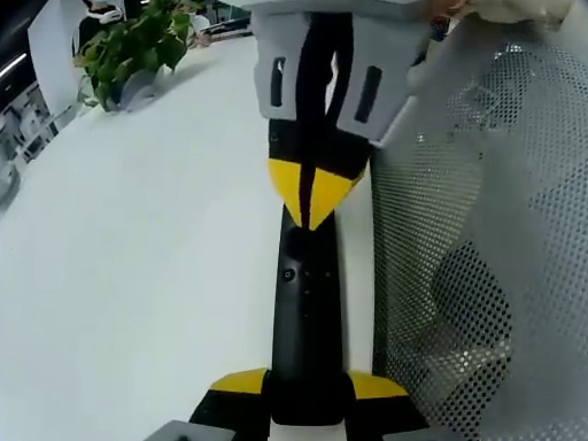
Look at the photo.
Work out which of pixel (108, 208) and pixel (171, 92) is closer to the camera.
Pixel (108, 208).
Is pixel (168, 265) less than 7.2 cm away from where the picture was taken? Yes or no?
No.
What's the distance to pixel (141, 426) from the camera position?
9.0 cm.
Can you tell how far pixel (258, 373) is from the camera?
9.1 cm.
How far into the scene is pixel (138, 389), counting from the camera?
10.7 cm.
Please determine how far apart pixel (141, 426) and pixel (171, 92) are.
61.0 cm.
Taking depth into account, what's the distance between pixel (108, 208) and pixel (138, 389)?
20.2 cm.
